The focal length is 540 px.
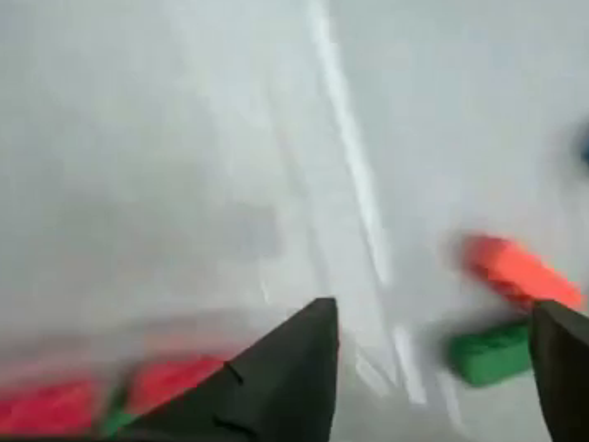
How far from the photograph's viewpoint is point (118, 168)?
0.277 meters

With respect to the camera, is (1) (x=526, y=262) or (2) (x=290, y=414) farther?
(1) (x=526, y=262)

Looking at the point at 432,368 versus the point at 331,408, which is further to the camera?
the point at 432,368

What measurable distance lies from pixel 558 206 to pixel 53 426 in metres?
0.299

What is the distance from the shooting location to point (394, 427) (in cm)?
31.2

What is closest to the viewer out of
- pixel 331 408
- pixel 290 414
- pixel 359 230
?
pixel 290 414

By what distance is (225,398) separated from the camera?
6.7 centimetres

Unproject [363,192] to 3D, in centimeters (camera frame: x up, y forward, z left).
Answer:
(1.6, 30.1, -3.9)

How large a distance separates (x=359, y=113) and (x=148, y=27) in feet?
0.372

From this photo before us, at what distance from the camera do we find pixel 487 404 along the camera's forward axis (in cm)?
32.3

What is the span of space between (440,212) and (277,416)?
0.263 m

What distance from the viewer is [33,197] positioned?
0.889 ft

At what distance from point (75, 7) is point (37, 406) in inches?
7.14

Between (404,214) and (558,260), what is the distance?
0.113m

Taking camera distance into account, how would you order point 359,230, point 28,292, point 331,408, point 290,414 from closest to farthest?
1. point 290,414
2. point 331,408
3. point 28,292
4. point 359,230

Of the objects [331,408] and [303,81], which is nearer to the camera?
[331,408]

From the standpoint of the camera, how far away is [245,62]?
28.5 cm

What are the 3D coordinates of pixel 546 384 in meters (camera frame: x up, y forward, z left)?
(-0.030, 0.091, -0.046)

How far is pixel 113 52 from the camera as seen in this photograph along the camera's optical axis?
274 mm

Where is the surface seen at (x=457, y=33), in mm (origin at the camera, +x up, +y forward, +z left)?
(110, 307, -96)

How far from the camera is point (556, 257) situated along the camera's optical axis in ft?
1.075

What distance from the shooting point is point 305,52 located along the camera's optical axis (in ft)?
0.954

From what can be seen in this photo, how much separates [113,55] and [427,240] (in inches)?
7.47
